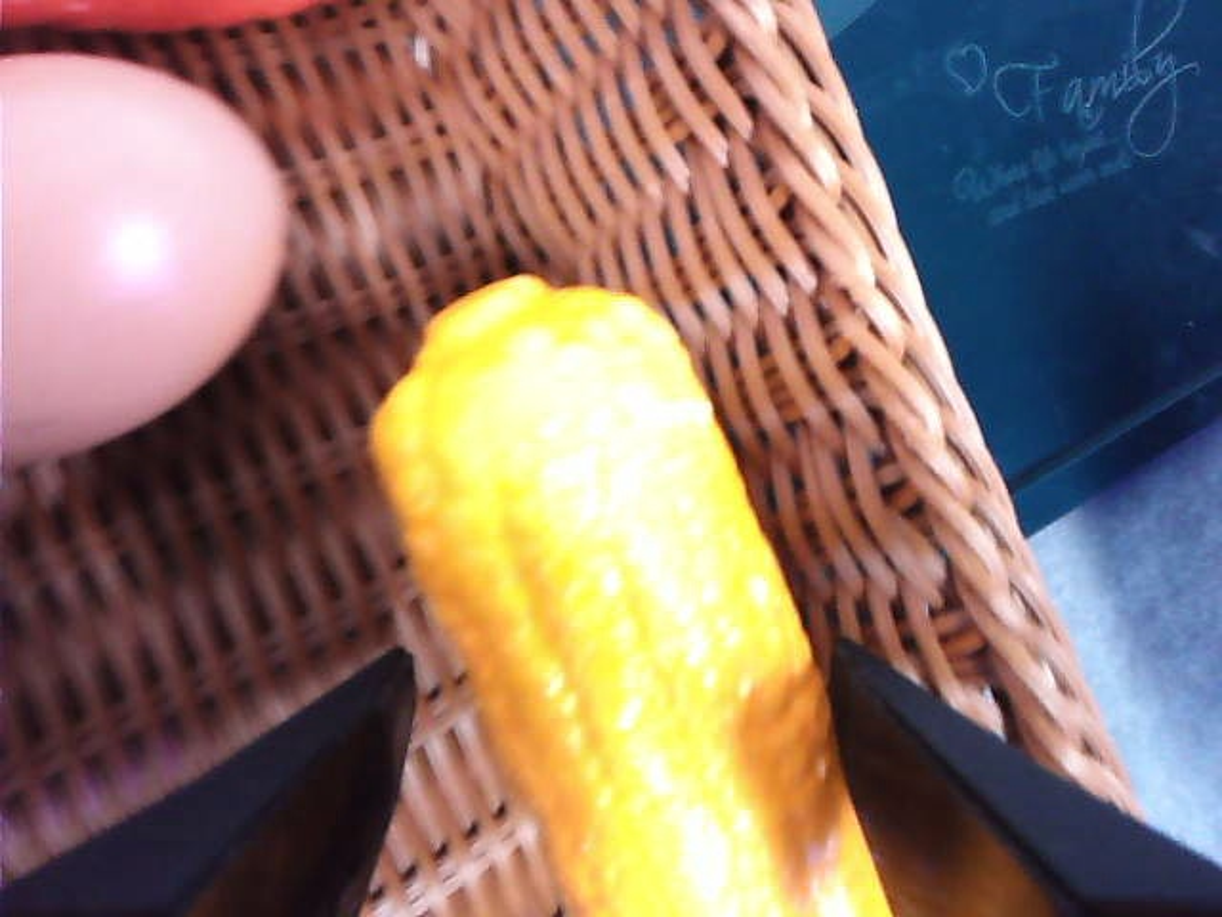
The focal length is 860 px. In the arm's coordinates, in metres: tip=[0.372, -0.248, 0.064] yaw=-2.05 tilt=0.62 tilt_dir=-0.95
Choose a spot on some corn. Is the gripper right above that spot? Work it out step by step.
Corn: pixel (611, 633)
Spot straight below the gripper: (632, 668)
Offset right in the image ≈ -0.009 m
Offset up in the image ≈ 0.005 m
Image right, in the arm's axes = (cos(yaw), sin(yaw)) = (cos(-2.05), sin(-2.05)) = (-0.461, -0.887)
Image up, in the arm's axes = (-sin(yaw), cos(yaw)) = (0.887, -0.461)
Move = offset right · image right + offset up · image up = -0.009 · (-0.461, -0.887) + 0.005 · (0.887, -0.461) = (0.009, 0.006) m
Goal = tip + move = (0.372, -0.248) + (0.009, 0.006) = (0.381, -0.242) m
Length of the move = √(0.009² + 0.006²) = 0.011 m
Lined up (within 0.02 m)? 0.011 < 0.02, so yes
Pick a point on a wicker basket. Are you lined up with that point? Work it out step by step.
Wicker basket: pixel (821, 383)
Spot straight below the gripper: (632, 668)
Offset right in the image ≈ 0.023 m
Offset up in the image ≈ 0.039 m
Image right, in the arm's axes = (cos(yaw), sin(yaw)) = (cos(-2.05), sin(-2.05)) = (-0.461, -0.887)
Image up, in the arm's axes = (-sin(yaw), cos(yaw)) = (0.887, -0.461)
Move = offset right · image right + offset up · image up = 0.023 · (-0.461, -0.887) + 0.039 · (0.887, -0.461) = (0.024, -0.038) m
Goal = tip + move = (0.372, -0.248) + (0.024, -0.038) = (0.396, -0.286) m
Length of the move = √(0.024² + (-0.038)²) = 0.045 m
Lined up (within 0.02 m)? 0.045 ≥ 0.02, so no
